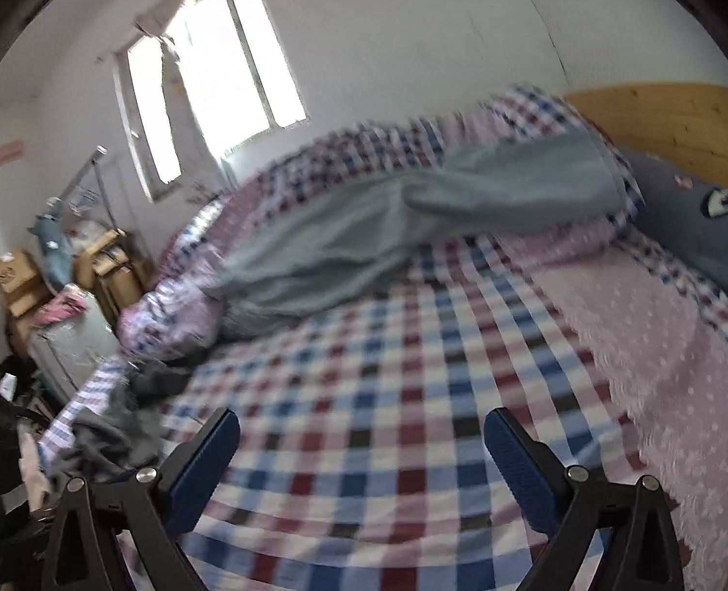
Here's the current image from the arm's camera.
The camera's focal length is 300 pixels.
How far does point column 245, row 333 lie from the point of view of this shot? I'd say 0.538 meters.
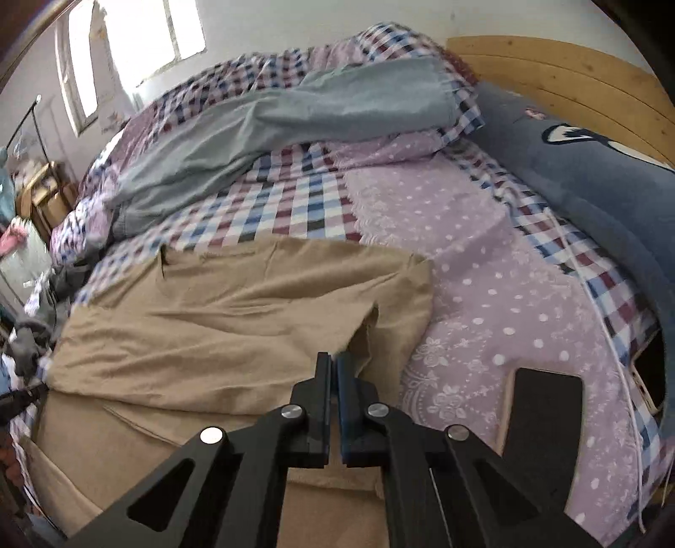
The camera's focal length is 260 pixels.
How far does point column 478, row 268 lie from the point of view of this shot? I'd say 0.256 meters.
